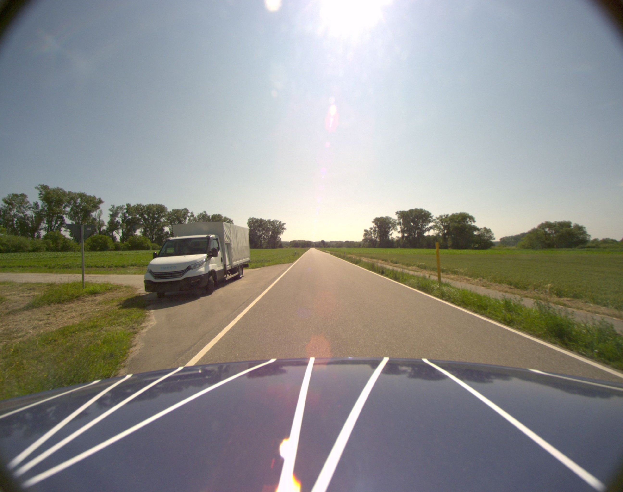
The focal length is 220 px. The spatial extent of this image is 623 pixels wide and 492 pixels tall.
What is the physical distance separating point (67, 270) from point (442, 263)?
113 ft

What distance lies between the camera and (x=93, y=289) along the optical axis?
926cm

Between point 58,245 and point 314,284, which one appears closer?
point 314,284

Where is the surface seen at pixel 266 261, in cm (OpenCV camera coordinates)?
(-506, 143, 2408)

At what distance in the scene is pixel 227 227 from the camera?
385 inches

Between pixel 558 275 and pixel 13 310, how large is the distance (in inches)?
1046

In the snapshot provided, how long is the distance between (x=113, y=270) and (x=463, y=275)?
2920 cm

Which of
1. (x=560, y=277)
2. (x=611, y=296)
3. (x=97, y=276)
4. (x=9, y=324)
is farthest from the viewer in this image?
(x=97, y=276)

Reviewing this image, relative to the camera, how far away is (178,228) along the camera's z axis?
30.1 ft

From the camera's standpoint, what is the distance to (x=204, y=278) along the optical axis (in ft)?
24.4

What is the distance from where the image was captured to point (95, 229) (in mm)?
8871

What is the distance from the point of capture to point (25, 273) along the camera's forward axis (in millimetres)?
19278

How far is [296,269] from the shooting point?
16057mm

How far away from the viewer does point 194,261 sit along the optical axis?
24.6 ft

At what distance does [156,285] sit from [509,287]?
14894 millimetres

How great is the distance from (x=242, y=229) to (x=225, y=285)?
335 centimetres

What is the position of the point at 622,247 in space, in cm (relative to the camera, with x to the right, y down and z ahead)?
(10720, -23, 7567)

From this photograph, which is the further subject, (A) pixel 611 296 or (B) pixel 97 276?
(B) pixel 97 276

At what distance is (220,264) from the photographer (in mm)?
8932

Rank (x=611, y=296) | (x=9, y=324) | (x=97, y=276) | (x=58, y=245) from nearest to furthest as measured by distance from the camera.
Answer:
(x=9, y=324) < (x=611, y=296) < (x=97, y=276) < (x=58, y=245)

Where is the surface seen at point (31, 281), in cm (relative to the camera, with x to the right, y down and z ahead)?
(-1791, 209, 1392)

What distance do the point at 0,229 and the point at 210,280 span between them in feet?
324

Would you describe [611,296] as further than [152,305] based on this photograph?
Yes
